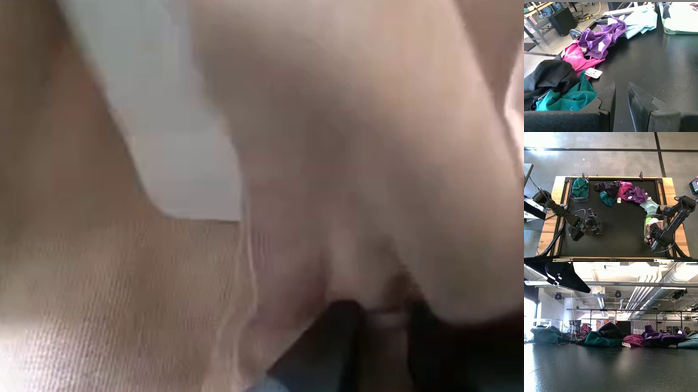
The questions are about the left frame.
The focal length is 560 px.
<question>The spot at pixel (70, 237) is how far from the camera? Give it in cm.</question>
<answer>Its depth is about 12.6 cm.</answer>
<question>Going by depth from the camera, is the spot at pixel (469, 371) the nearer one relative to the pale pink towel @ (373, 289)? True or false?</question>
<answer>True</answer>
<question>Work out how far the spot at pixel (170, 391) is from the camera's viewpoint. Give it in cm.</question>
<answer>Somewhere near 11.7 cm.</answer>
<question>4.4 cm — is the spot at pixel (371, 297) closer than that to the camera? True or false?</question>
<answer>False</answer>
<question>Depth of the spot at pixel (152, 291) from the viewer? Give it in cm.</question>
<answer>I'd say 12.1 cm.</answer>
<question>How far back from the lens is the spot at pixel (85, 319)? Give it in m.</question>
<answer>Roughly 0.121 m from the viewpoint.</answer>
